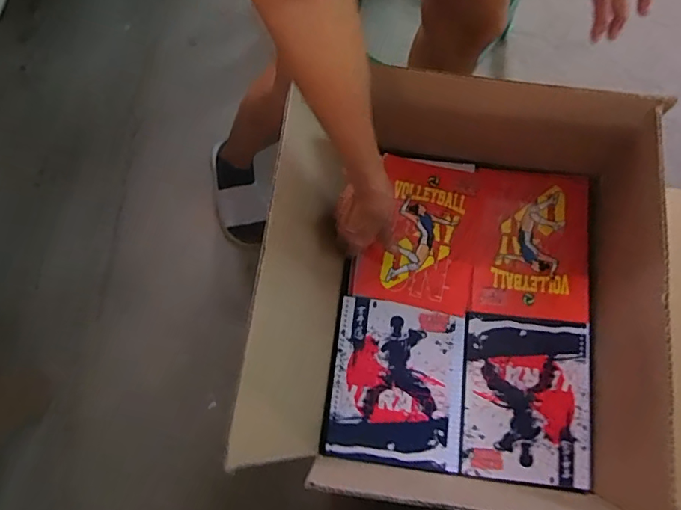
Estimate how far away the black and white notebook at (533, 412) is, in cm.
60.9
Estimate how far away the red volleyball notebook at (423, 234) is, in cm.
66.7
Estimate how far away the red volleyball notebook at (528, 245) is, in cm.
65.2
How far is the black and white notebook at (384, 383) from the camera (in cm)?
62.0
